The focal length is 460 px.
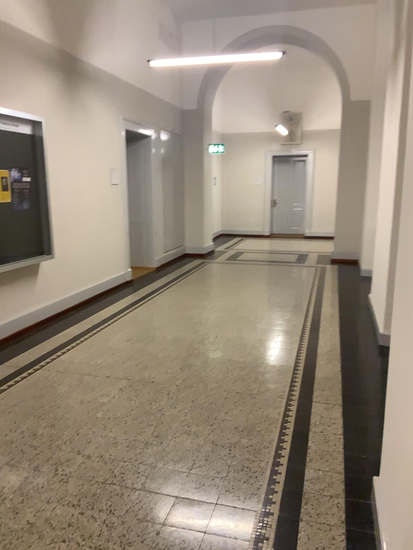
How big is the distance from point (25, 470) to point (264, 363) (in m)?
2.07

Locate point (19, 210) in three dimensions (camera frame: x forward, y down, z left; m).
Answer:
(4.45, -0.57, 1.81)

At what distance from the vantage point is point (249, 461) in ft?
8.24

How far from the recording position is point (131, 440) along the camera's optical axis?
8.95ft

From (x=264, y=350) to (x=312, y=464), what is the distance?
1709mm

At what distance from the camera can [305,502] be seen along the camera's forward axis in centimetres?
219

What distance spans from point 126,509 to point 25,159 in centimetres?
350

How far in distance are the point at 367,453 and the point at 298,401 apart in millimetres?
737

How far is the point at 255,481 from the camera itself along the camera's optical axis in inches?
92.5

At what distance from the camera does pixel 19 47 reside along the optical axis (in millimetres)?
4395

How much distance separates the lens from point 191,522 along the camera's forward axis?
2064 millimetres

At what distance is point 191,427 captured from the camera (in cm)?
287

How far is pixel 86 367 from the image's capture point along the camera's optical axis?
379 cm

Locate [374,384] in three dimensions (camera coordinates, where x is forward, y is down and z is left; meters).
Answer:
(3.44, 0.87, -1.27)

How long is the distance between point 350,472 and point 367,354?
5.74 feet

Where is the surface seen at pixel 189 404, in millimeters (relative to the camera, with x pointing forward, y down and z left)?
(3178, 938, 113)

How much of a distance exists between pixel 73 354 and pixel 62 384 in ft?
1.99

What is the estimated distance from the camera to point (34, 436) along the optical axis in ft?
9.11
